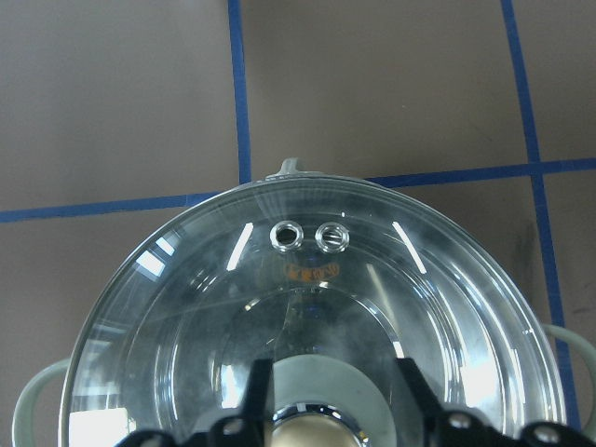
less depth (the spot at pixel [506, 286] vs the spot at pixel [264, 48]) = the spot at pixel [506, 286]
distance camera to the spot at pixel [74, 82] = 38 centimetres
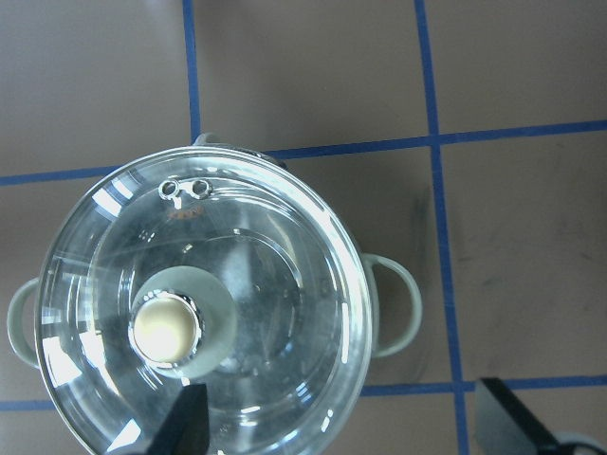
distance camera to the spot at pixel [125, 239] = 36 centimetres
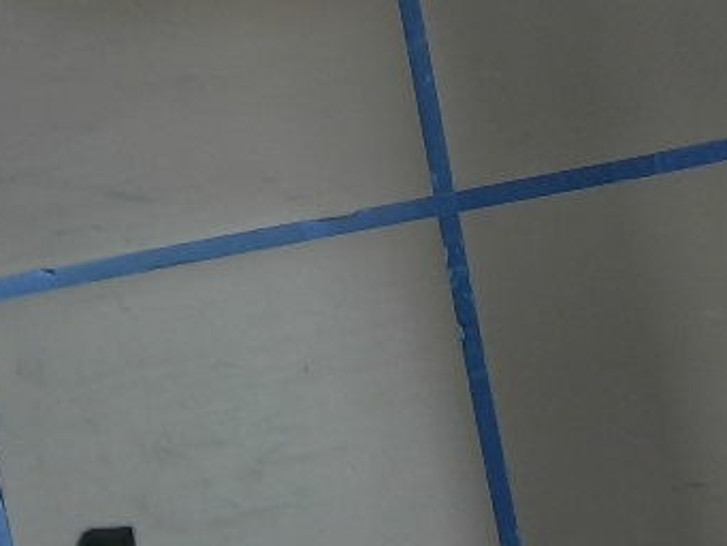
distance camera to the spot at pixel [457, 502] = 48 centimetres
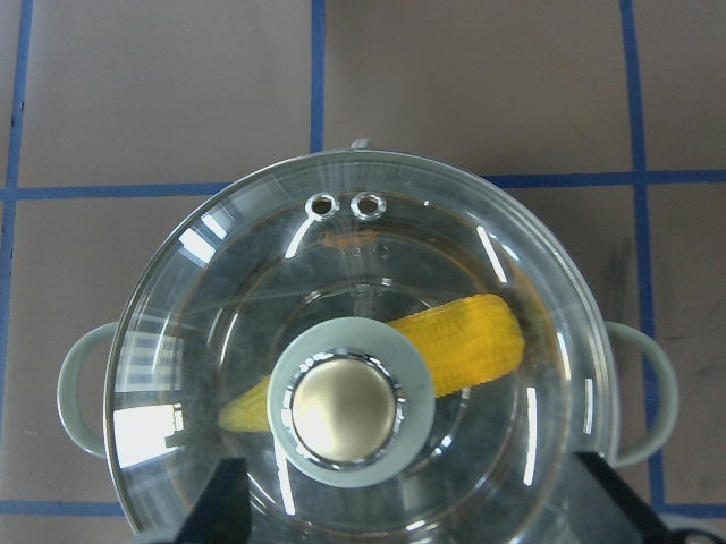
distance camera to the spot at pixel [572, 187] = 39 centimetres
